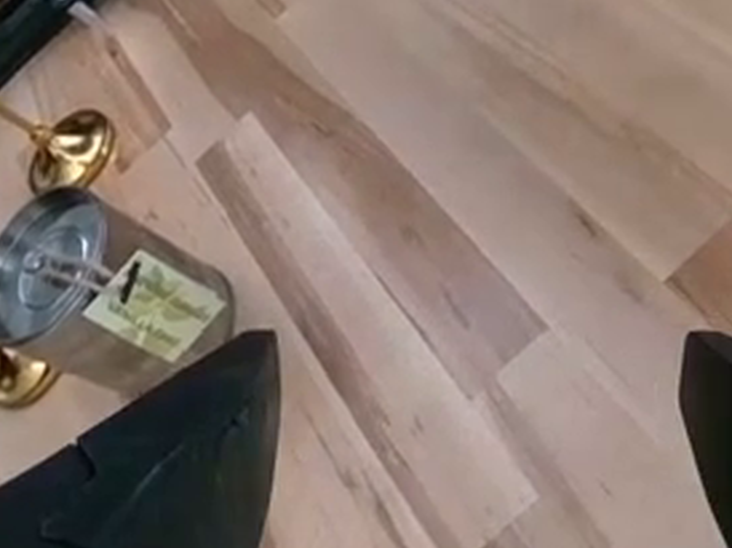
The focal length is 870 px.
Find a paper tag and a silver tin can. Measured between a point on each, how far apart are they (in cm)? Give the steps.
Paper tag: at (169, 311), depth ≈ 37.4 cm
Silver tin can: at (105, 303), depth ≈ 35.7 cm
Offset in the image plane ≈ 2.2 cm
Depth offset = 37.4 - 35.7 = 1.7 cm
Straight-line distance = √(offset in the image plane² + depth offset²) = √(2.2² + 1.7²) = 2.8 cm
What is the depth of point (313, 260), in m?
0.424
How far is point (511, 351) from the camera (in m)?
0.351
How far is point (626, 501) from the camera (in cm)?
30.5
